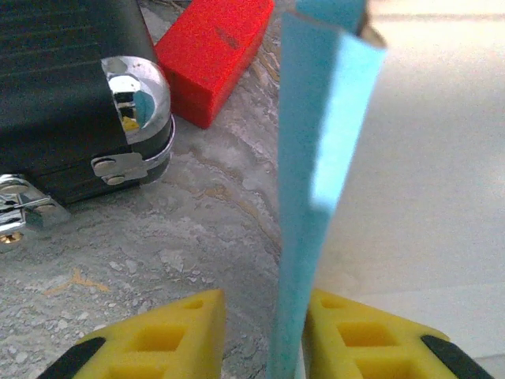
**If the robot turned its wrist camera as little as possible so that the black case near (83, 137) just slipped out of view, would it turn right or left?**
right

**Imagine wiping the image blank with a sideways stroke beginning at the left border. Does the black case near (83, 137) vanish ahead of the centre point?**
yes

